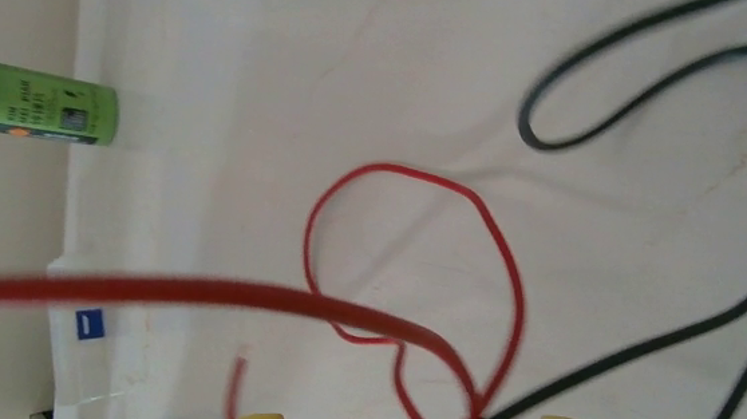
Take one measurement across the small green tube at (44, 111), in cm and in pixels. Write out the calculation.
Actual size ~ 4.7 cm
Edge pixels: (39, 137), (52, 75)
Size in the image = sqrt((52 - 39)**2 + (137 - 75)**2) = 63 px
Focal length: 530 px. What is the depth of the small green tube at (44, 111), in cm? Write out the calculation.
Distance from the camera = focal length * actual size / size in the image = 530 * 4.7 / 63 = 39.5 cm
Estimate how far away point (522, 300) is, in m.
0.186
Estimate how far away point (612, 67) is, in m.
0.165
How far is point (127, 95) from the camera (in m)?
0.411
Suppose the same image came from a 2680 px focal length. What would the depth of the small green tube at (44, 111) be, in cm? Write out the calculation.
Distance from the camera = focal length * actual size / size in the image = 2680 * 4.7 / 63 = 199.9 cm
